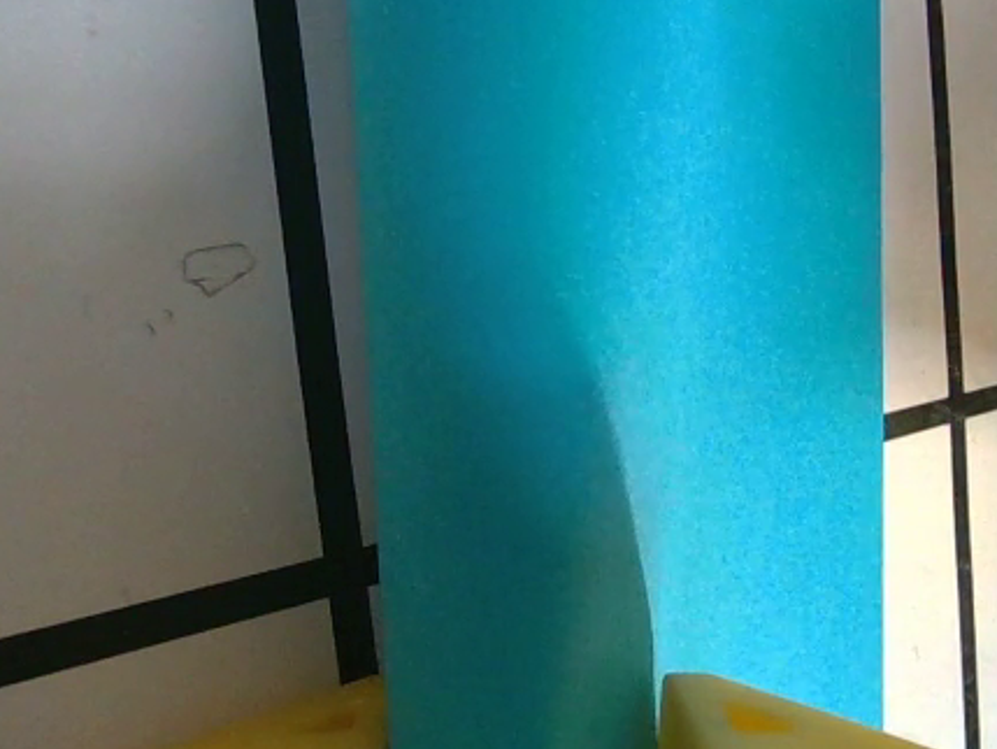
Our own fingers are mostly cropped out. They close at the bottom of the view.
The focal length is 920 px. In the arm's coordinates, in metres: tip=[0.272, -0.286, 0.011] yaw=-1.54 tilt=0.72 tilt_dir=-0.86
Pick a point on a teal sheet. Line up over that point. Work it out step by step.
Teal sheet: pixel (586, 382)
Going straight down, the gripper lands at: (537, 717)
Offset right in the picture ≈ -0.003 m
Offset up in the picture ≈ 0.035 m
Picture right, in the arm's axes = (cos(yaw), sin(yaw)) = (cos(-1.54), sin(-1.54)) = (0.031, -1.000)
Picture up, in the arm's axes = (-sin(yaw), cos(yaw)) = (1.000, 0.031)
Move = offset right × picture right + offset up × picture up = -0.003 × (0.031, -1.000) + 0.035 × (1.000, 0.031) = (0.035, 0.004) m
Target = tip + move = (0.272, -0.286) + (0.035, 0.004) = (0.307, -0.282) m
Distance to move = √(0.035² + 0.004²) = 0.035 m
Lined up to begin with (within 0.02 m)? 0.035 ≥ 0.02, so no
